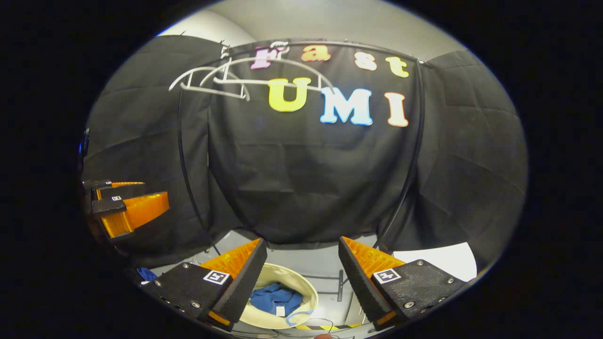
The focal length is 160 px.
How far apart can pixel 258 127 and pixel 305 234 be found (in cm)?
96.9

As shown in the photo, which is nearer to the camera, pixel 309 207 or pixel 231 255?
pixel 231 255

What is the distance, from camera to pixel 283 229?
1104 millimetres

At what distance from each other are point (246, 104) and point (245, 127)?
0.655ft

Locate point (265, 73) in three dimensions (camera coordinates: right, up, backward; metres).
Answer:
(-0.275, 0.844, -0.870)

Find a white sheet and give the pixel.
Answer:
(443,259)

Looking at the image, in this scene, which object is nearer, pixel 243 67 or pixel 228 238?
pixel 243 67

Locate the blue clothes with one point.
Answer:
(276, 296)

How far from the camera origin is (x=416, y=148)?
0.311 m

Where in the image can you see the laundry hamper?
[301,282]

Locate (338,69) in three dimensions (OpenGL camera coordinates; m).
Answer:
(0.247, 0.825, -0.804)

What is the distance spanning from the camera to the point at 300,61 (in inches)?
32.13

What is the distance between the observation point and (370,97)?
83.0 cm

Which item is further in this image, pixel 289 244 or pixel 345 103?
pixel 289 244

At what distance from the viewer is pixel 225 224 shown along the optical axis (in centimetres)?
112.9

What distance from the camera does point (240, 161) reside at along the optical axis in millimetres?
1030

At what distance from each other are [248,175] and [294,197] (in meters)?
0.381

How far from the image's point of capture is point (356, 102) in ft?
2.802

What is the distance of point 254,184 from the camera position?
105.3cm

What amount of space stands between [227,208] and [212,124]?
80.0 cm
